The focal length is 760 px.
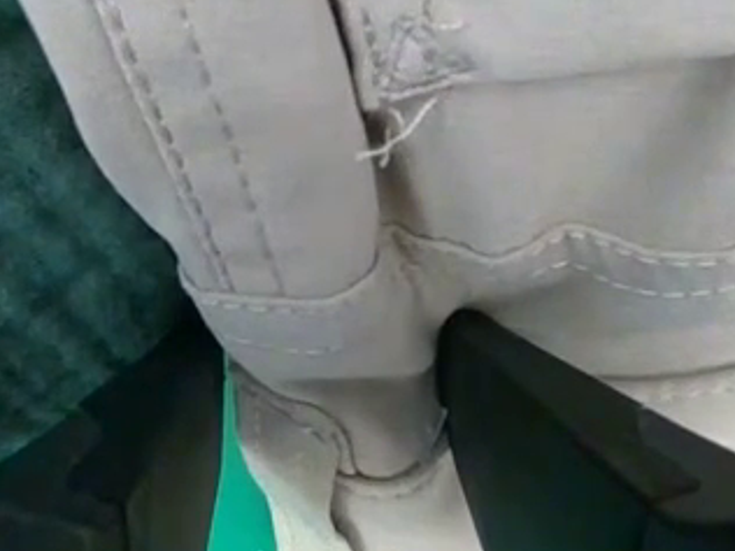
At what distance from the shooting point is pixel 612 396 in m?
0.084

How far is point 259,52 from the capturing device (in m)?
0.073

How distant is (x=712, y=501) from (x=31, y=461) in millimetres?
55

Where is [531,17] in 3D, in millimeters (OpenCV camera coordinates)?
(17, -26, 78)

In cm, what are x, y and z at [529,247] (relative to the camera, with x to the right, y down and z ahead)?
(2.0, -0.4, 10.0)

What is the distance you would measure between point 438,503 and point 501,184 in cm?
5.1

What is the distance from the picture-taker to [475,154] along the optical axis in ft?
0.294

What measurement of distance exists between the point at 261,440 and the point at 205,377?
0.026m

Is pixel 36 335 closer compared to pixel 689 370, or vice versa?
pixel 36 335

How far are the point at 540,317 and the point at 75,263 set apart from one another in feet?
0.205

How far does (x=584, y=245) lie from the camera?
0.332 ft

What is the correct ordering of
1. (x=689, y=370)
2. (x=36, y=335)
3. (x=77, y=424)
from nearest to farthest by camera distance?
(x=77, y=424)
(x=36, y=335)
(x=689, y=370)

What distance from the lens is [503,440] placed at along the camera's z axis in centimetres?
8.9

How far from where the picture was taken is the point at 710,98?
9.2 centimetres

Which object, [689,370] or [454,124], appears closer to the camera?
[454,124]

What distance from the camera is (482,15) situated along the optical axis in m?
0.078

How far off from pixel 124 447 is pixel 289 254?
3.1 centimetres

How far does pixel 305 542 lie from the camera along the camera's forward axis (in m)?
0.121

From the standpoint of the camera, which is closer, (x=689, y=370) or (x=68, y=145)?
(x=68, y=145)

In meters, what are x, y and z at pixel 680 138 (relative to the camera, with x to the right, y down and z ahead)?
(0.037, -0.017, 0.094)

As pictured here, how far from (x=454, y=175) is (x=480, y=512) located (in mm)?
41

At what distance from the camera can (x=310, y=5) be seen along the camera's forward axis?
0.238 ft

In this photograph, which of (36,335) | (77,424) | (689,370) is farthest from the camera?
(689,370)
